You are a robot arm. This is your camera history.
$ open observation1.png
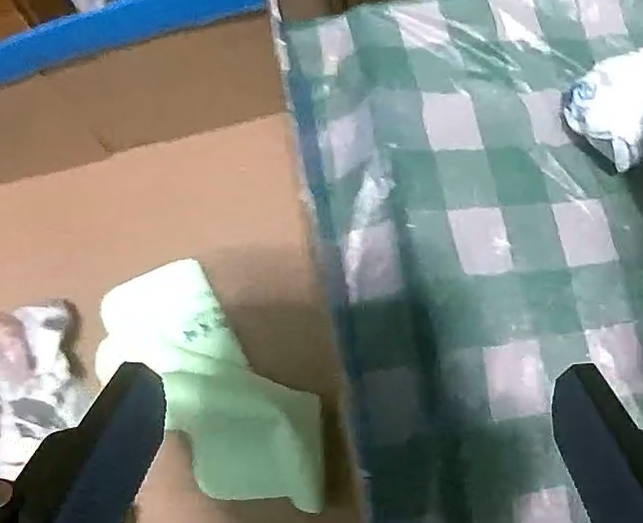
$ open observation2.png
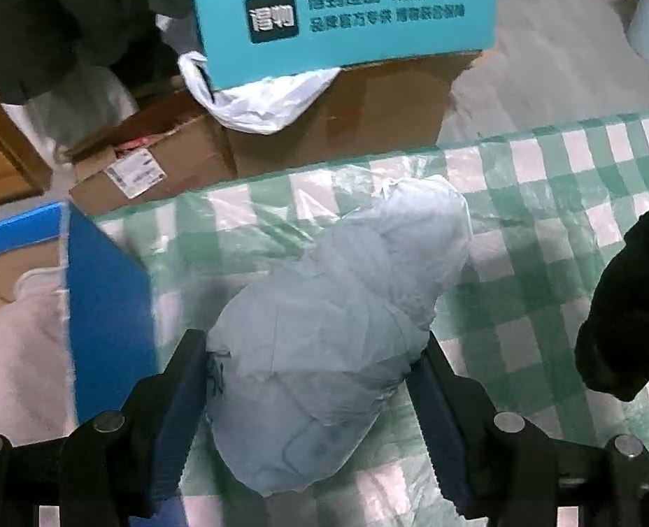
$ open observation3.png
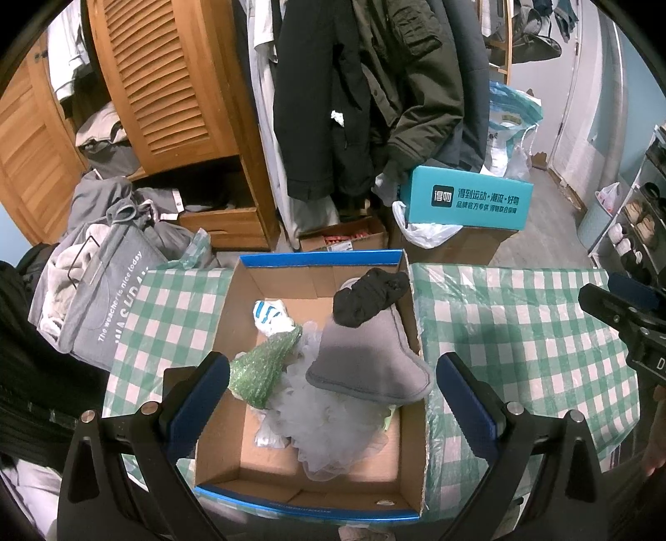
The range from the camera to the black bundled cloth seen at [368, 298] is 25cm.
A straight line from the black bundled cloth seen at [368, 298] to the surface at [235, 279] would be 19cm long.
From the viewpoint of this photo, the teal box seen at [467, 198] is 51cm away.
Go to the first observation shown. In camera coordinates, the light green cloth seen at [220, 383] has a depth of 28cm.
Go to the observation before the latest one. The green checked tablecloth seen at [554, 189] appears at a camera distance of 32cm.
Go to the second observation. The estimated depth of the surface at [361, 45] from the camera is 43cm.
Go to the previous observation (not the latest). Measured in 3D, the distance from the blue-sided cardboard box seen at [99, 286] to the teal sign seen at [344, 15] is 36cm.
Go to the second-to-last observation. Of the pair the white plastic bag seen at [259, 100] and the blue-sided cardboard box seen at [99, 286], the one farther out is the white plastic bag.
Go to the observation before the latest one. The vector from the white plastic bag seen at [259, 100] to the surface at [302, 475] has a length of 42cm.
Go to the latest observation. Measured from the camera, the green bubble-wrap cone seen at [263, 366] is 26cm away.
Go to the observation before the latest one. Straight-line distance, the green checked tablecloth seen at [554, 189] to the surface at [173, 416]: 34cm.
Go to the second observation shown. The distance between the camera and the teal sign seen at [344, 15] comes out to 39cm.
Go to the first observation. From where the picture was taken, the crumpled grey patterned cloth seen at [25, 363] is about 28cm away.
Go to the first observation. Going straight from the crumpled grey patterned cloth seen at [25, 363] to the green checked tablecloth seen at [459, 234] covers 23cm.
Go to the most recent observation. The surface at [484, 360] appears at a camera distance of 33cm.
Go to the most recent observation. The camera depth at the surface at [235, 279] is 33cm.
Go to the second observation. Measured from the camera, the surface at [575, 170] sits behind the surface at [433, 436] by 23cm.
